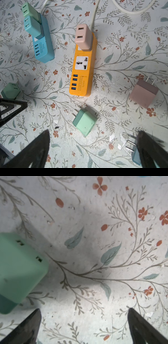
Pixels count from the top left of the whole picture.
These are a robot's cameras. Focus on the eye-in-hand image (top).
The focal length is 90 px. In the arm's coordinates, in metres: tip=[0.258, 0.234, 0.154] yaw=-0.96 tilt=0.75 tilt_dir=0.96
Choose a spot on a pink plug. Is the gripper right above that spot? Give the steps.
Pink plug: at (83, 38)
Spot straight below the gripper: (110, 117)
Gap right in the picture ≈ -0.041 m
Gap up in the picture ≈ 0.157 m
Picture right, in the arm's axes = (cos(yaw), sin(yaw)) = (cos(-0.96), sin(-0.96)) = (0.574, -0.819)
Picture up, in the arm's axes = (-sin(yaw), cos(yaw)) = (0.819, 0.574)
Move = gap right × picture right + gap up × picture up = -0.041 × (0.574, -0.819) + 0.157 × (0.819, 0.574) = (0.105, 0.124) m
New position = tip + move = (0.258, 0.234) + (0.105, 0.124) = (0.363, 0.358) m
Distance to move = √(0.105² + 0.124²) = 0.162 m
Lined up (within 0.02 m)? 0.162 ≥ 0.02, so no
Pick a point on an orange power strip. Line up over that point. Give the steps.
Orange power strip: at (83, 65)
Spot straight below the gripper: (110, 117)
Gap right in the picture ≈ -0.059 m
Gap up in the picture ≈ 0.120 m
Picture right, in the arm's axes = (cos(yaw), sin(yaw)) = (cos(-0.96), sin(-0.96)) = (0.574, -0.819)
Picture up, in the arm's axes = (-sin(yaw), cos(yaw)) = (0.819, 0.574)
Move = gap right × picture right + gap up × picture up = -0.059 × (0.574, -0.819) + 0.120 × (0.819, 0.574) = (0.064, 0.117) m
New position = tip + move = (0.258, 0.234) + (0.064, 0.117) = (0.322, 0.351) m
Distance to move = √(0.064² + 0.117²) = 0.133 m
Lined up before moving (within 0.02 m)? 0.133 ≥ 0.02, so no
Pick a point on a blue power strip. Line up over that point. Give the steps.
Blue power strip: at (42, 43)
Spot straight below the gripper: (110, 117)
Gap right in the picture ≈ -0.195 m
Gap up in the picture ≈ 0.203 m
Picture right, in the arm's axes = (cos(yaw), sin(yaw)) = (cos(-0.96), sin(-0.96)) = (0.574, -0.819)
Picture up, in the arm's axes = (-sin(yaw), cos(yaw)) = (0.819, 0.574)
Move = gap right × picture right + gap up × picture up = -0.195 × (0.574, -0.819) + 0.203 × (0.819, 0.574) = (0.054, 0.276) m
New position = tip + move = (0.258, 0.234) + (0.054, 0.276) = (0.312, 0.510) m
Distance to move = √(0.054² + 0.276²) = 0.281 m
Lined up before moving (within 0.02 m)? 0.281 ≥ 0.02, so no
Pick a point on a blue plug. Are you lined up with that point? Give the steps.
Blue plug: at (134, 154)
Spot straight below the gripper: (110, 117)
Gap right in the picture ≈ 0.046 m
Gap up in the picture ≈ -0.060 m
Picture right, in the arm's axes = (cos(yaw), sin(yaw)) = (cos(-0.96), sin(-0.96)) = (0.574, -0.819)
Picture up, in the arm's axes = (-sin(yaw), cos(yaw)) = (0.819, 0.574)
Move = gap right × picture right + gap up × picture up = 0.046 × (0.574, -0.819) + (-0.060) × (0.819, 0.574) = (-0.023, -0.072) m
New position = tip + move = (0.258, 0.234) + (-0.023, -0.072) = (0.235, 0.162) m
Distance to move = √((-0.023)² + (-0.072)²) = 0.076 m
Lined up (within 0.02 m)? 0.076 ≥ 0.02, so no
